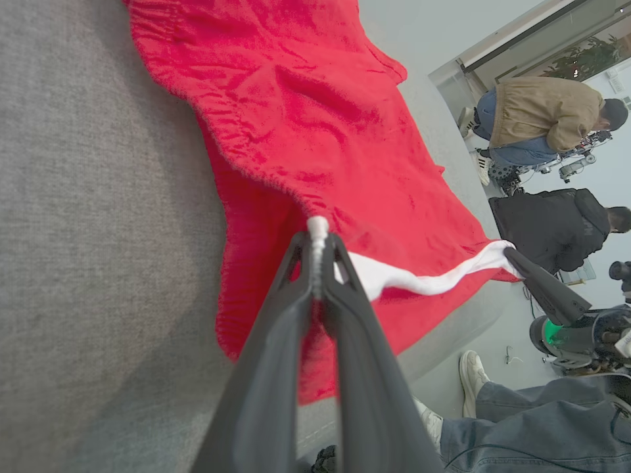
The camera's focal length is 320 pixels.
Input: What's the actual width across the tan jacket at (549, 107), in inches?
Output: Just about 12.1 inches.
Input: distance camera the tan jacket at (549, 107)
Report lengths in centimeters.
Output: Around 164.3 centimeters.
